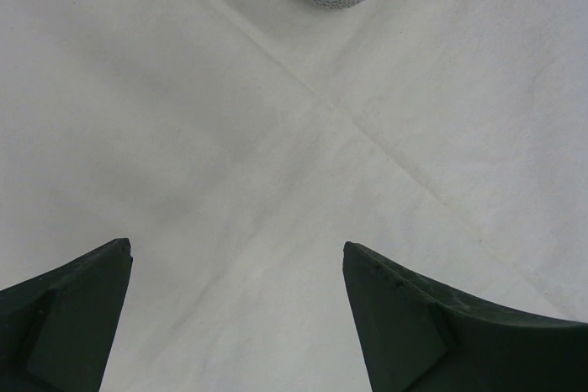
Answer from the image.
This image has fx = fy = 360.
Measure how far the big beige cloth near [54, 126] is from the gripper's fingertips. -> The gap is 0.179 metres.
